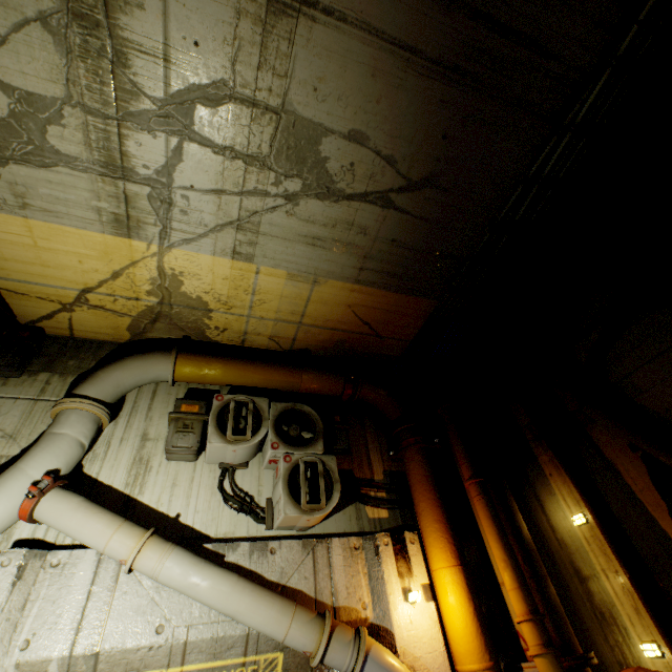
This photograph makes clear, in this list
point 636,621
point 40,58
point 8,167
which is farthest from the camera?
point 636,621

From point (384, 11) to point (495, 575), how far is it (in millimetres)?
6563

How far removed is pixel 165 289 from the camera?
16.5ft

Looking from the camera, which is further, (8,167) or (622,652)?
(622,652)

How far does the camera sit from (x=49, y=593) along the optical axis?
329 cm

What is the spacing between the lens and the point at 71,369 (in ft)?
17.0

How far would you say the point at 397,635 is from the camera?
3.84 meters

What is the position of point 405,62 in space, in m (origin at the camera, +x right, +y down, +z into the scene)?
(0.70, -2.75, 3.38)

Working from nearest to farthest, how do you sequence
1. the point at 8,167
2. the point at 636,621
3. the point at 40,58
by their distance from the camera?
the point at 40,58
the point at 8,167
the point at 636,621

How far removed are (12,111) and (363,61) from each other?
11.5ft

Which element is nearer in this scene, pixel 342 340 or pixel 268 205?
pixel 268 205

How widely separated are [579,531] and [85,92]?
7.97 metres

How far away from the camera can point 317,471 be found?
4824 mm

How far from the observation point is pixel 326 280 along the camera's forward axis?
17.2ft

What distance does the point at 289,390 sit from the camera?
5.71m

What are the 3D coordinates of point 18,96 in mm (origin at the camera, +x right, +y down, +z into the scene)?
(-3052, -2305, 3229)

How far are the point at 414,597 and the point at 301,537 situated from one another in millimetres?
1567

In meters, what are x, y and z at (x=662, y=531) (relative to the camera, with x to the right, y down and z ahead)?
(3.81, 2.29, 3.93)

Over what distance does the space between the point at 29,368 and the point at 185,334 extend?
85.3 inches

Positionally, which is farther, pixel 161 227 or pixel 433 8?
pixel 161 227

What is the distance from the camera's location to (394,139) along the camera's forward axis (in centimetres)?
388

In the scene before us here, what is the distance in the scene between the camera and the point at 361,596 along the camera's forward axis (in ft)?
13.5

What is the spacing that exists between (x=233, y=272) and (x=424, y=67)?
11.1 ft
